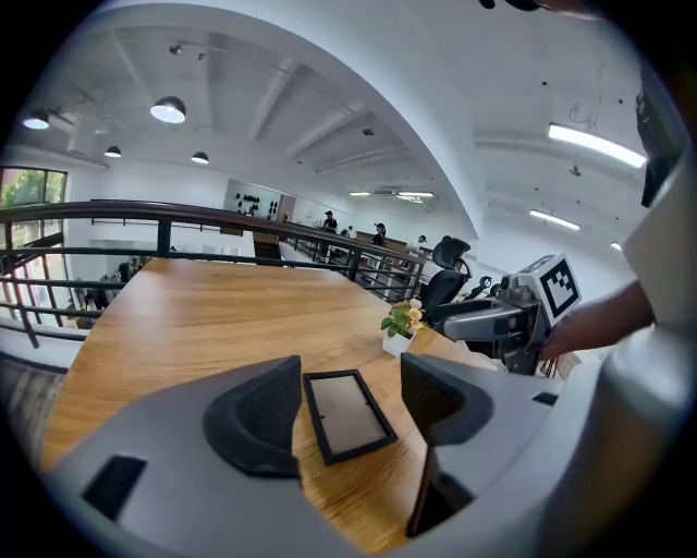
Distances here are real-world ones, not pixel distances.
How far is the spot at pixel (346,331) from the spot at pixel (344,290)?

Estimated: 351 mm.

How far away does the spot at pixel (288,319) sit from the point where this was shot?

426 mm.

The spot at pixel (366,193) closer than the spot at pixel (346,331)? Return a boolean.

false

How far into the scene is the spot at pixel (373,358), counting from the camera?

Estimated at 373 mm.

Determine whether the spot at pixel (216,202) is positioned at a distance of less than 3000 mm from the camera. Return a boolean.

false

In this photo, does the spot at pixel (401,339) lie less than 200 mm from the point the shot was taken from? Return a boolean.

false

